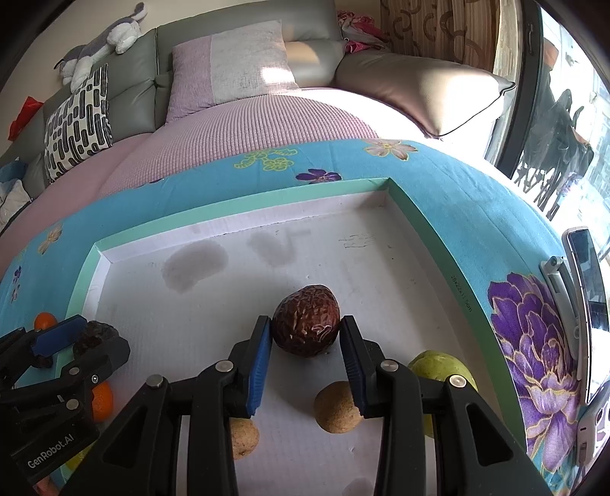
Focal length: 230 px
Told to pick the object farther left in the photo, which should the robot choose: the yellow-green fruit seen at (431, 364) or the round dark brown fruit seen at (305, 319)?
The round dark brown fruit.
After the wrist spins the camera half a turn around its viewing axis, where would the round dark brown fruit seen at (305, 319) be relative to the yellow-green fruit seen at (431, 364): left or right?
Right.
